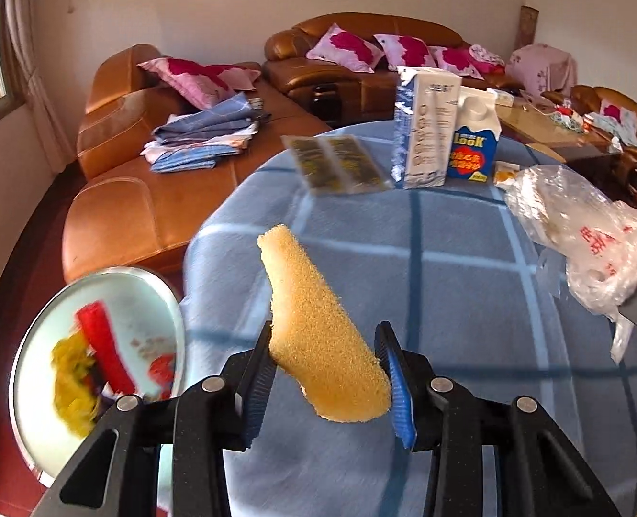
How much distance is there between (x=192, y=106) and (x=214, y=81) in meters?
0.202

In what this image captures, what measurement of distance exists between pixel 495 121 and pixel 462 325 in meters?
0.242

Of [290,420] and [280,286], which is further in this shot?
[290,420]

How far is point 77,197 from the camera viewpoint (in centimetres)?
76.1

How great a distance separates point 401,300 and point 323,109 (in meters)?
1.713

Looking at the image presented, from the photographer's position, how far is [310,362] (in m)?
0.094

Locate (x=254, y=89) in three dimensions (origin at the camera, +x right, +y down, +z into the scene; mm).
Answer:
(-378, -988, 1499)

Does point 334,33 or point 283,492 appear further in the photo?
point 334,33

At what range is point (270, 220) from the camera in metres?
0.259

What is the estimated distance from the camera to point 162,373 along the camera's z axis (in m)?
0.321

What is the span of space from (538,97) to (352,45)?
4.424 ft

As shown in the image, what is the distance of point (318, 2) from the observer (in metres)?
1.821

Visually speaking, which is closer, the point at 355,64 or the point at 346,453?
the point at 346,453

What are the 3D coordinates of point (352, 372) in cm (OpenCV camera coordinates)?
(1.1, 3.8, 9.2)

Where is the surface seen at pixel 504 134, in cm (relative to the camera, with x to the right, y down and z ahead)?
(70.1, -47.1, 88.4)

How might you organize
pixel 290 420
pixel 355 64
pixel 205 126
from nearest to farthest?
pixel 290 420 < pixel 205 126 < pixel 355 64

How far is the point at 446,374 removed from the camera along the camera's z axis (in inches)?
6.44

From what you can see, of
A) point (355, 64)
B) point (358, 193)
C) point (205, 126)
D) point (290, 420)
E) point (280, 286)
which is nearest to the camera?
point (280, 286)

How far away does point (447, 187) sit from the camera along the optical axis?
30.7cm

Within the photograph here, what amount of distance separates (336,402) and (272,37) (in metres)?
2.570

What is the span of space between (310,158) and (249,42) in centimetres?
239.6

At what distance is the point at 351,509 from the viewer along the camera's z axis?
10.5 centimetres

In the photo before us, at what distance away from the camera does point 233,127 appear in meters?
0.863
